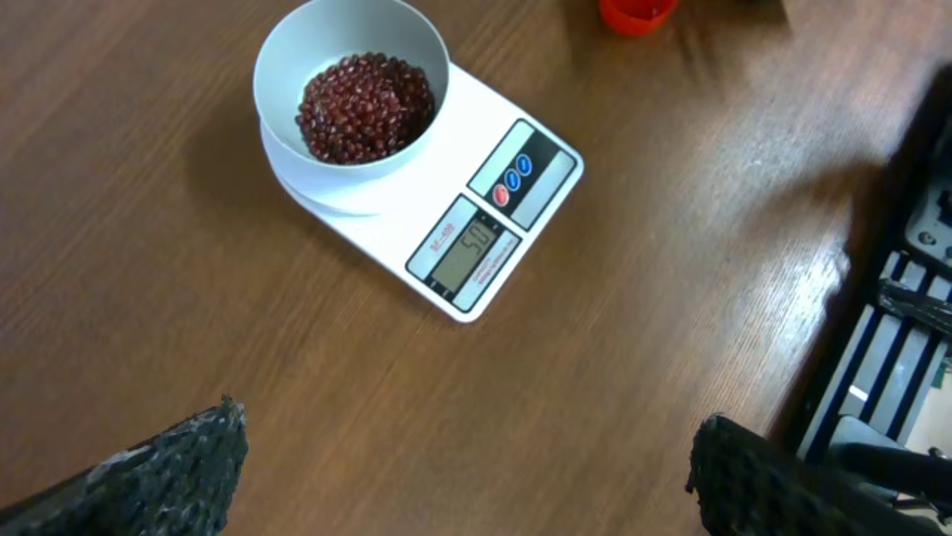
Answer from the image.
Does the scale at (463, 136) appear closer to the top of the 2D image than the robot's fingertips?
Yes.
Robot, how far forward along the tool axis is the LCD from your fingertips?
Approximately 0.25 m.
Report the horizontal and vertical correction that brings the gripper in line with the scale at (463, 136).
0.01 m to the left, then 0.00 m up.
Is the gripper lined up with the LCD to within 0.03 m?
No.
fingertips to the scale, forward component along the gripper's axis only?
Approximately 0.29 m.
